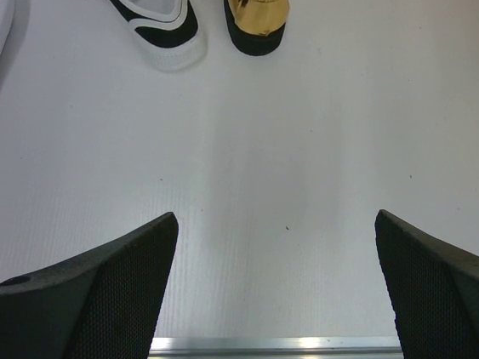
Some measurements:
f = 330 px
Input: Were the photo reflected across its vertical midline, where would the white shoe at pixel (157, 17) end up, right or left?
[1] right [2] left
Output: [1] right
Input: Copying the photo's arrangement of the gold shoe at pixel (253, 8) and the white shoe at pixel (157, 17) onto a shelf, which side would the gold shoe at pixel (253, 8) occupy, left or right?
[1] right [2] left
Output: [1] right
